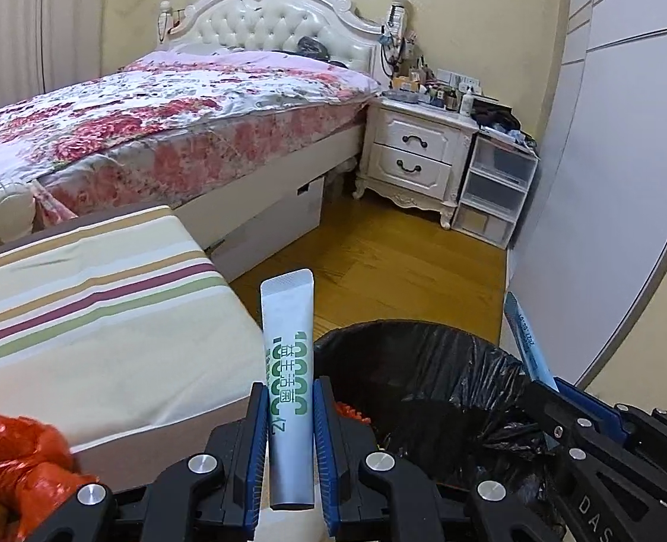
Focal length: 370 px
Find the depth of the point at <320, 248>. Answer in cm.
151
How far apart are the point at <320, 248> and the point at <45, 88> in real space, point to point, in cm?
261
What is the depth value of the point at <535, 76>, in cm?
160
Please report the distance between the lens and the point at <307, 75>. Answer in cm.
143
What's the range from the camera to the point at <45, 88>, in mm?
1933
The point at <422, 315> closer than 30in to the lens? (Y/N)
N
